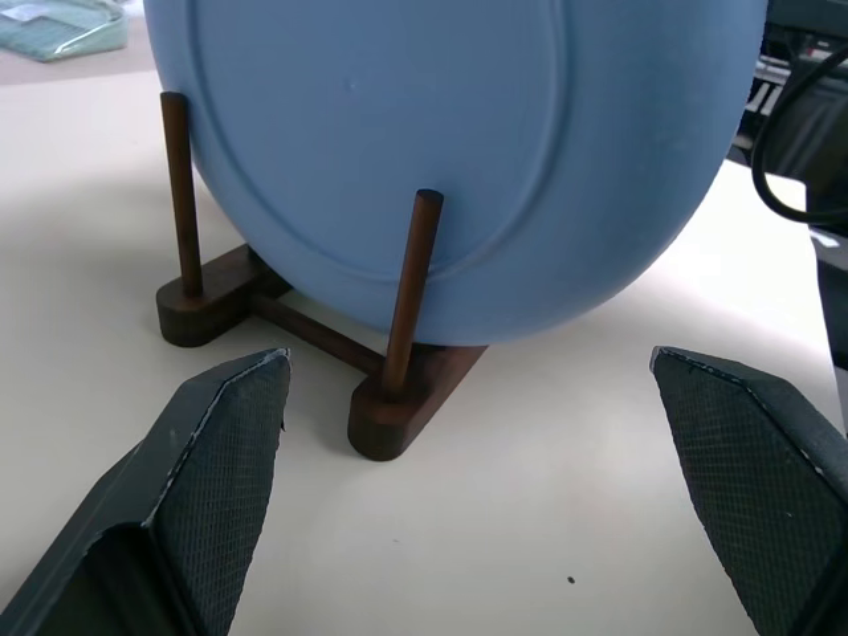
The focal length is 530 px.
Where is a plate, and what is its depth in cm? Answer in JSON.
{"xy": [570, 125], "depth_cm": 12.4}
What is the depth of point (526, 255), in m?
0.149
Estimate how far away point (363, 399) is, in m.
0.190
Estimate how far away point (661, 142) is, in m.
0.123
